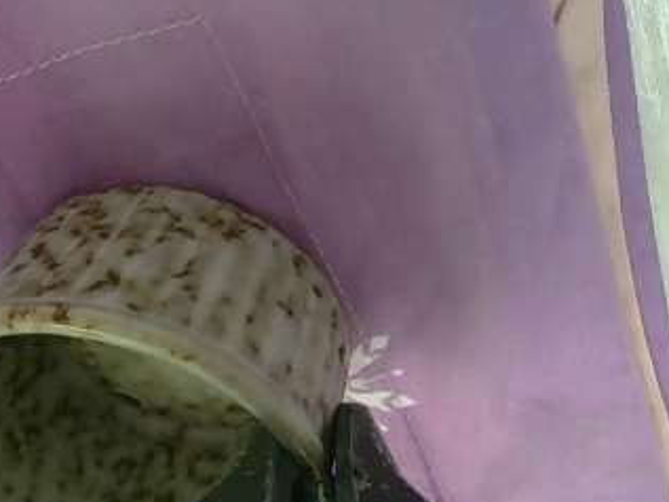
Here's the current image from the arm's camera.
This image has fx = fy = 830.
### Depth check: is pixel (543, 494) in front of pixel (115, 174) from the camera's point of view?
nope

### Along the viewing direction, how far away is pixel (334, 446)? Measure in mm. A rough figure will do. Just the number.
128

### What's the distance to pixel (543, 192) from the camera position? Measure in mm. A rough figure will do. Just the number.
130

